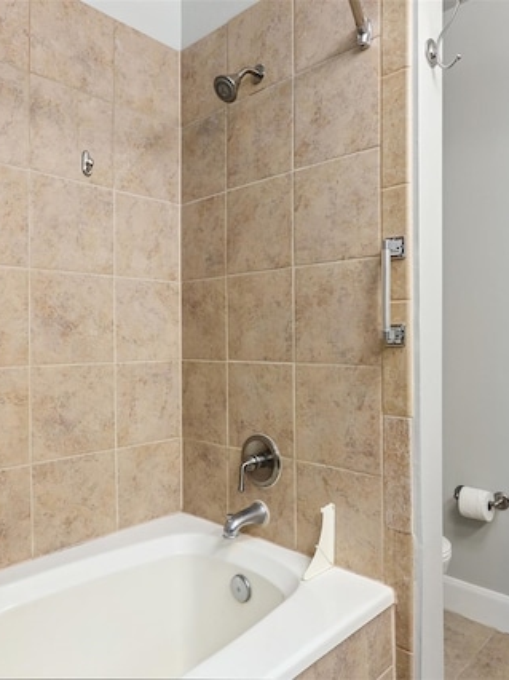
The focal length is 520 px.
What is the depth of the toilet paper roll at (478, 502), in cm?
196.2
